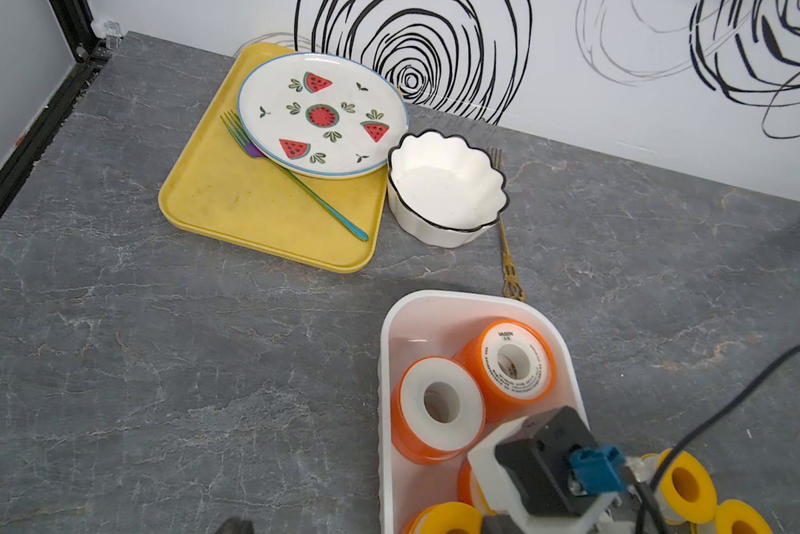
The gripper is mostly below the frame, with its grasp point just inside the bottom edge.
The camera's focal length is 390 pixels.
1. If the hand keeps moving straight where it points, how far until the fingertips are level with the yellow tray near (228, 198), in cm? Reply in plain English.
The yellow tray near (228, 198) lies ahead of the gripper tips, along the gripper axis, by 35.8 centimetres.
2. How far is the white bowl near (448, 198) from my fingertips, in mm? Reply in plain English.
The white bowl near (448, 198) lies roughly 424 millimetres from the fingertips.
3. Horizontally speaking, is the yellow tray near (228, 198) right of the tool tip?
no
